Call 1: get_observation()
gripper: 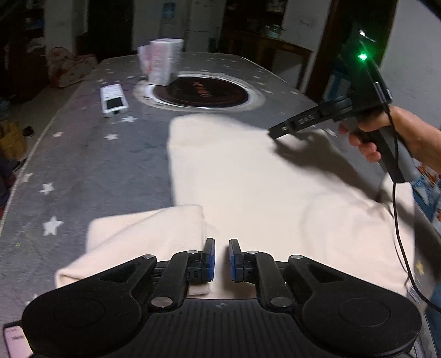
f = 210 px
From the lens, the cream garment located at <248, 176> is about 23.9 cm away.
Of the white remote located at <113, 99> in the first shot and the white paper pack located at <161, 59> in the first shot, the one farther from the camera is the white paper pack.
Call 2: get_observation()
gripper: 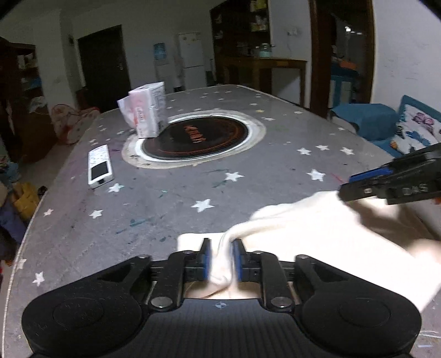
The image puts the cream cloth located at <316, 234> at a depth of 17.5 cm.
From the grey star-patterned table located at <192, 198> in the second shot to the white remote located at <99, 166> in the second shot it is 20.9 cm.
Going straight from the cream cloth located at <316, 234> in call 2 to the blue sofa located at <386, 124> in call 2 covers 143.9 cm.
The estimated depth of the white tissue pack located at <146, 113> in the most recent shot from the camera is 41.0 cm.
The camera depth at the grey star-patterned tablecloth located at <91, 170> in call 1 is 22.1 cm.
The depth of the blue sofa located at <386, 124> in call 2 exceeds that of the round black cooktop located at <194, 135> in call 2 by 57.9 cm.
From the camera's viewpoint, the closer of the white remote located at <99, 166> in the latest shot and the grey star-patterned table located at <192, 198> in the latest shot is the grey star-patterned table.
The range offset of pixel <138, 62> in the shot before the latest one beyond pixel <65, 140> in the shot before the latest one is 36.2 cm.
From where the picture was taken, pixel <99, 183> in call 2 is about 29.7 cm away.
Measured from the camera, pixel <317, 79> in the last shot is 195.8 cm away.
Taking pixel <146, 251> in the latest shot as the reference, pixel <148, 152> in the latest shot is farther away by 19.2 cm.
